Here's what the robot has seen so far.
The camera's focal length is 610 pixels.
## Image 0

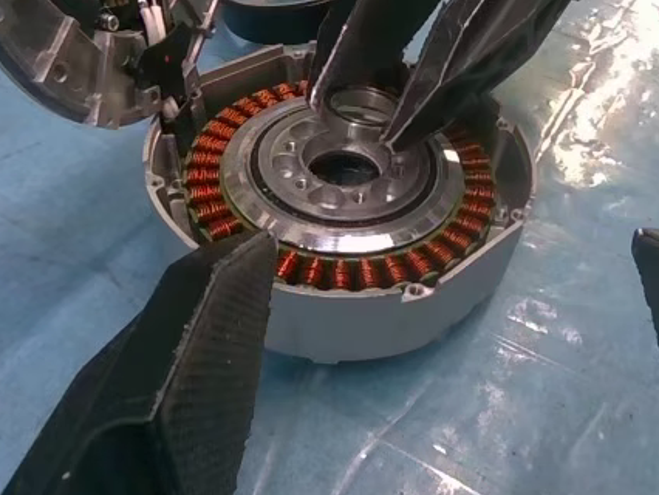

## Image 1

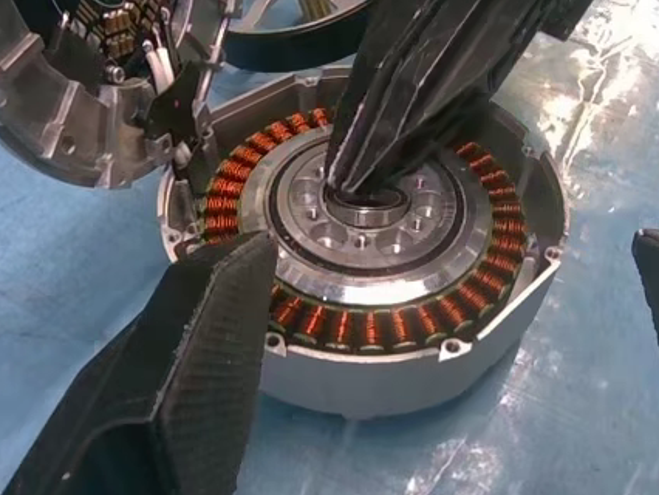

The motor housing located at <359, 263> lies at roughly five inches from the camera.
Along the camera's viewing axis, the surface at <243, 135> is six inches out.
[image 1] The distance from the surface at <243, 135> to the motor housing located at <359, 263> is two inches.
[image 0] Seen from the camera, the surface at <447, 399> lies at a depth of six inches.
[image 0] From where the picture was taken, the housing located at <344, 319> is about five inches away.
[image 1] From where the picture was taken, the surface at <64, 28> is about four inches away.
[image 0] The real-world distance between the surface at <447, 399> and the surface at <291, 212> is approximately two inches.
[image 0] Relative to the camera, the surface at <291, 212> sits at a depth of five inches.
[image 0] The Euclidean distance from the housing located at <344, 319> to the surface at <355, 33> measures three inches.
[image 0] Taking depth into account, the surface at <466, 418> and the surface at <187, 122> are four inches apart.
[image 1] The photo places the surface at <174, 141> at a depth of five inches.
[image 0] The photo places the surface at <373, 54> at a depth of six inches.
